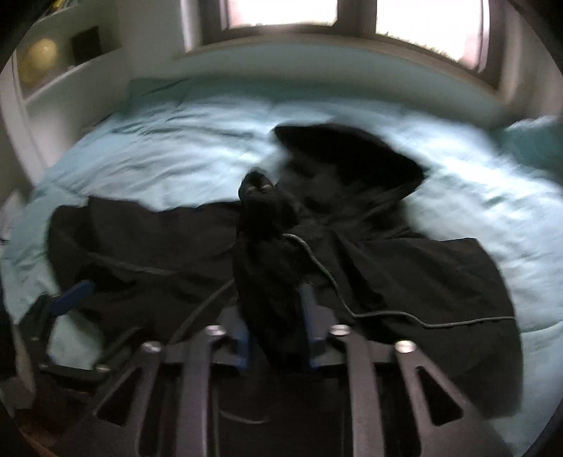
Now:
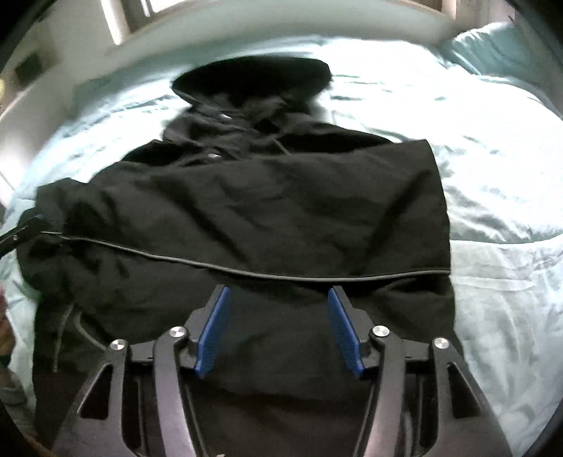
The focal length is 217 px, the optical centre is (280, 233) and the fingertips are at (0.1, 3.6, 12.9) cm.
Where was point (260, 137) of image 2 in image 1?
[375, 231]
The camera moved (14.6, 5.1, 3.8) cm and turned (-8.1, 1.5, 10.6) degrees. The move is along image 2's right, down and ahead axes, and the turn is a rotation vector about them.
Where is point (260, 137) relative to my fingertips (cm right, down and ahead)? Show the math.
Match in image 1: (375, 231)
Lens distortion: too large to triangulate
Depth by eye ~ 24.9 cm
Right of the camera ~ -2.4 cm
Down from the camera ~ -11.9 cm
From the fingertips = (right, down, depth) - fingertips = (-2.4, -11.9, 24.9) - (0.1, 3.6, 12.9) = (-2.5, -15.5, 12.0) cm
Between the fingers? no
